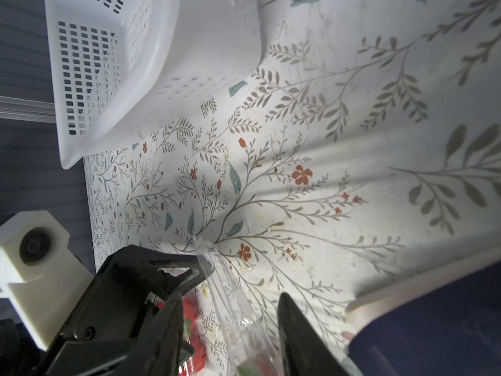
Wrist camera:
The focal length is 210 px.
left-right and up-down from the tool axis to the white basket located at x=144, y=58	left 3.7cm / up 9.2cm
